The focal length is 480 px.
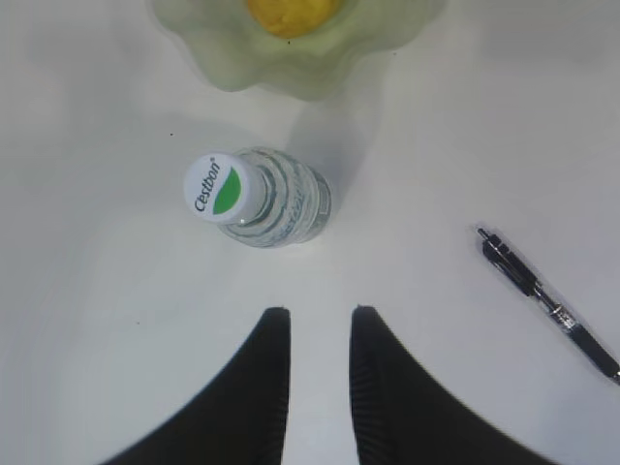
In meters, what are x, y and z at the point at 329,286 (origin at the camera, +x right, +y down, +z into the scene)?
(0.015, 0.055, 0.378)

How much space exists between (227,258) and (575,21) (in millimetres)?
316

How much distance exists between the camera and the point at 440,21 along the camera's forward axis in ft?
1.190

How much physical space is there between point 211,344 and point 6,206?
230 millimetres

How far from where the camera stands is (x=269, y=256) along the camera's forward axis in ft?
1.272

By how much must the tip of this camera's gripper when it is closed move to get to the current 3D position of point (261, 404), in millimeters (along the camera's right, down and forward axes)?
(-10, -2, -44)

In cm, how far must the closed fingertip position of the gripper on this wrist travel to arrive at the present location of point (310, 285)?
26.1

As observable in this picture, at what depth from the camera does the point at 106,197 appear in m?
0.418

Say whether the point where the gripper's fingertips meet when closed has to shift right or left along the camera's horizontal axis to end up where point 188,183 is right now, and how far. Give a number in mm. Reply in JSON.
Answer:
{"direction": "left", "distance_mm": 56}

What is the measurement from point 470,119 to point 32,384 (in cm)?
43.6

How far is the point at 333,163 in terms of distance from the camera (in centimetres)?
37.8

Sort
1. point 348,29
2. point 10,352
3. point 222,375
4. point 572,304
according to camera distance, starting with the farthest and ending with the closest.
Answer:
point 10,352, point 348,29, point 572,304, point 222,375

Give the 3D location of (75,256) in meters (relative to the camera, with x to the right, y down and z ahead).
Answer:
(-0.208, 0.035, 0.424)

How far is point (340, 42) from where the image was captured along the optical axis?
373 millimetres

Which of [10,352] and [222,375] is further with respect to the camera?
[10,352]

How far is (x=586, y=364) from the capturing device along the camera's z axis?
340 mm

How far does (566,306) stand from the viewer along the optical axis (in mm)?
343

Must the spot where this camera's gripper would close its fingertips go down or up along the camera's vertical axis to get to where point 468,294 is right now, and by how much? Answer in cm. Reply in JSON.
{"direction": "down", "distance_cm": 2.7}

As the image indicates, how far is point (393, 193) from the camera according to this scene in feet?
1.209

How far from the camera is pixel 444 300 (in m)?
0.360

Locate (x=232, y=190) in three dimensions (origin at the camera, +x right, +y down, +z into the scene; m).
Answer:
(-0.034, -0.011, 0.206)

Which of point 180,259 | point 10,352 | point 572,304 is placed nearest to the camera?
point 572,304

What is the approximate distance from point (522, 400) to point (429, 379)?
0.312 m

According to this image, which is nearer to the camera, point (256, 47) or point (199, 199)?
point (199, 199)

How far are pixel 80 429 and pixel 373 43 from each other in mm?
406

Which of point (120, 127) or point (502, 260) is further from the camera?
point (120, 127)

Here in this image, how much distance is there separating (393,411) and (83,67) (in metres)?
0.440
